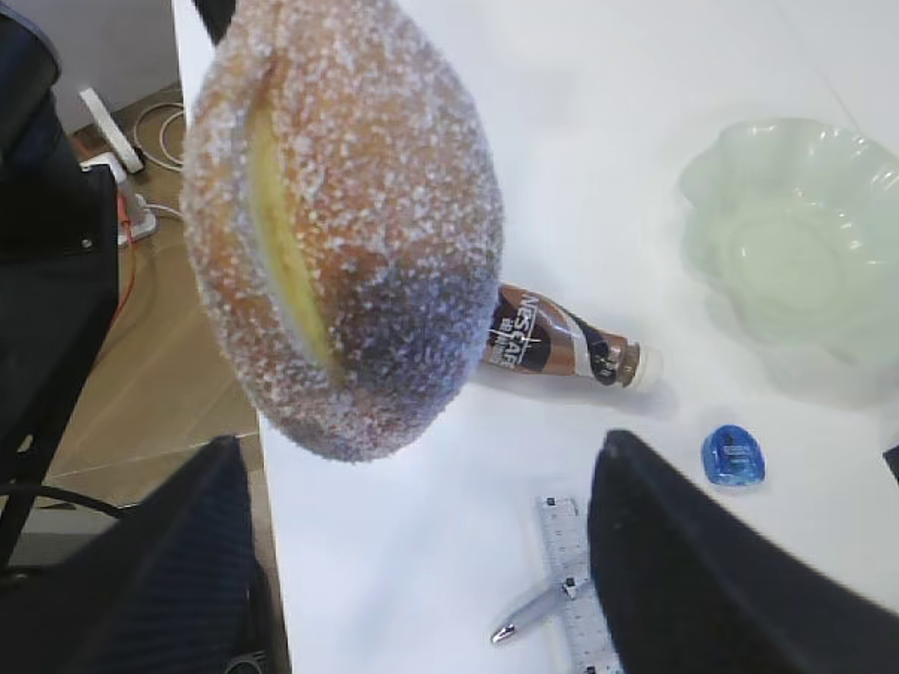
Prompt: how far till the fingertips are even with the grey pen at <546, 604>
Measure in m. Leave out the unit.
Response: 0.239

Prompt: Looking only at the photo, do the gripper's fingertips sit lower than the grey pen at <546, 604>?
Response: no

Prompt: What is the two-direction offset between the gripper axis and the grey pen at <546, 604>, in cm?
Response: 8.4 to the right, 29.1 down

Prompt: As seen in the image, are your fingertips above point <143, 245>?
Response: no

